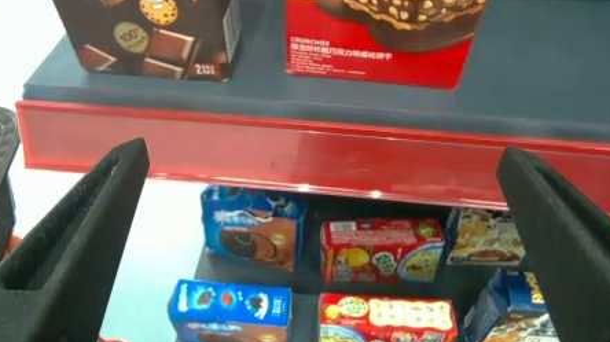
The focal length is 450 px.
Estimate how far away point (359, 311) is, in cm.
48.7
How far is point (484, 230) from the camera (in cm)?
55.1
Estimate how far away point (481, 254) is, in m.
0.583
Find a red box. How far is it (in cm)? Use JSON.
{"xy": [386, 328], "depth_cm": 47.7}
